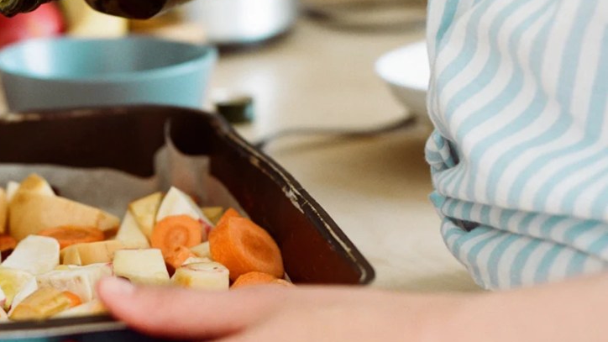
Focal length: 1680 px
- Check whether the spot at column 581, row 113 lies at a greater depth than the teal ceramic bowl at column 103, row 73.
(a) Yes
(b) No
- (b)
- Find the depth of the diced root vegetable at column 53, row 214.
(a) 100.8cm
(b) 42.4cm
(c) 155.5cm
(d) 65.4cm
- (a)
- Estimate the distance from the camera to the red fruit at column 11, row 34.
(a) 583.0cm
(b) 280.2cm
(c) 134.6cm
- (c)
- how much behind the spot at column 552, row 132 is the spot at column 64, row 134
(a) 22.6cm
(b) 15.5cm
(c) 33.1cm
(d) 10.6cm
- (a)
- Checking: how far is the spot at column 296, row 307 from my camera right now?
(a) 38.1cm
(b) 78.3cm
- (b)
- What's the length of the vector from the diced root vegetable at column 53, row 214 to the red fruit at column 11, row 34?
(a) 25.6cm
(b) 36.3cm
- (b)
